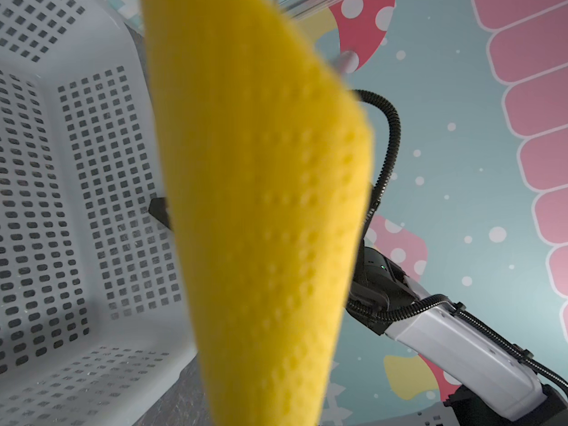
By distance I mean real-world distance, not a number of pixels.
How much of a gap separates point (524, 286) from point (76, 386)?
2.630 feet

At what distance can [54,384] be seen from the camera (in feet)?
0.733

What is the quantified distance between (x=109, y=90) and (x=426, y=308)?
15.52 inches

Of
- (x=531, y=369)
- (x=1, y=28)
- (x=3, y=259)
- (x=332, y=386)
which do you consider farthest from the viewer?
(x=332, y=386)

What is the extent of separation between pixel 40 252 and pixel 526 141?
0.830 metres

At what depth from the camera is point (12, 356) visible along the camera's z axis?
8.76 inches

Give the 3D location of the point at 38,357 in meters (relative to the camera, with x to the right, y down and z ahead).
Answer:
(-0.211, 0.115, 0.240)

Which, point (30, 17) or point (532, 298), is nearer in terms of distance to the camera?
point (30, 17)

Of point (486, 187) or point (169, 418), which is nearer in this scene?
point (169, 418)

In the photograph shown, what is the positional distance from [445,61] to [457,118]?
0.375ft

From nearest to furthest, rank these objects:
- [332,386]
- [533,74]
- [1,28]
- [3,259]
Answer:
1. [3,259]
2. [1,28]
3. [533,74]
4. [332,386]

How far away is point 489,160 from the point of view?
67.2 centimetres

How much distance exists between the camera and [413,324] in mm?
322

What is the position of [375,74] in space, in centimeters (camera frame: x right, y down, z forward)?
(19.9, -28.7, 70.2)

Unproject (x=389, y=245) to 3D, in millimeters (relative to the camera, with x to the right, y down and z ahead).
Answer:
(238, 71, 717)

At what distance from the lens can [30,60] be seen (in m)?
0.295

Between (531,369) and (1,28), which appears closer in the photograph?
(1,28)

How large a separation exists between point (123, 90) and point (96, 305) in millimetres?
218

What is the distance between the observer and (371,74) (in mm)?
704

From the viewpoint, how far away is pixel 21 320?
23.5 centimetres

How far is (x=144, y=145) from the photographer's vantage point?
313mm

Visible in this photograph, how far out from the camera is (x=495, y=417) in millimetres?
355

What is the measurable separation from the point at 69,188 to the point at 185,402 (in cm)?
30.2
